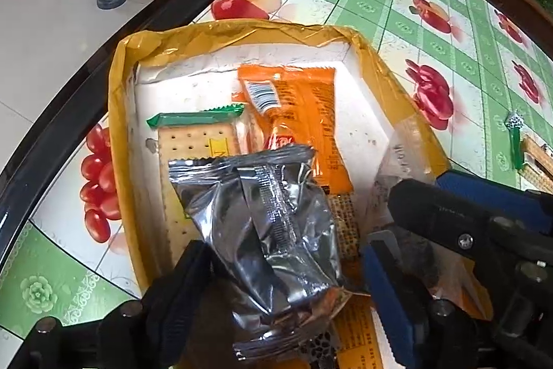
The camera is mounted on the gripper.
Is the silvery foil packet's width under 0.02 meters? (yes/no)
no
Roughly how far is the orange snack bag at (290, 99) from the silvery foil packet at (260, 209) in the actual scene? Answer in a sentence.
The orange snack bag at (290, 99) and the silvery foil packet at (260, 209) sit about 0.080 meters from each other.
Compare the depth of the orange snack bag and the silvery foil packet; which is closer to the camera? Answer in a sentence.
Looking at the orange snack bag and the silvery foil packet, what sits nearer the lens is the silvery foil packet.
